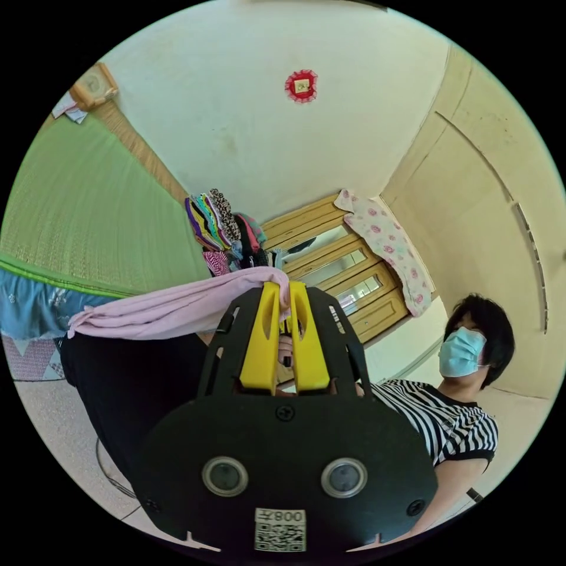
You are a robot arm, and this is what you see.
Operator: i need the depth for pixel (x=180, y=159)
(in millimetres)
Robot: 1090 millimetres
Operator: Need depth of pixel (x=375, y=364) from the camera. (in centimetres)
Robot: 238.9 centimetres
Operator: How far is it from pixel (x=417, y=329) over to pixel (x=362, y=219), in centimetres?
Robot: 217.1 centimetres
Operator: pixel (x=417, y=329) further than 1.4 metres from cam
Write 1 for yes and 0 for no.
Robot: 1
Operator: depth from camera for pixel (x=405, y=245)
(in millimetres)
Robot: 2423 millimetres
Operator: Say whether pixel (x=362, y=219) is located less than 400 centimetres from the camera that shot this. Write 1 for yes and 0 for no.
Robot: 1
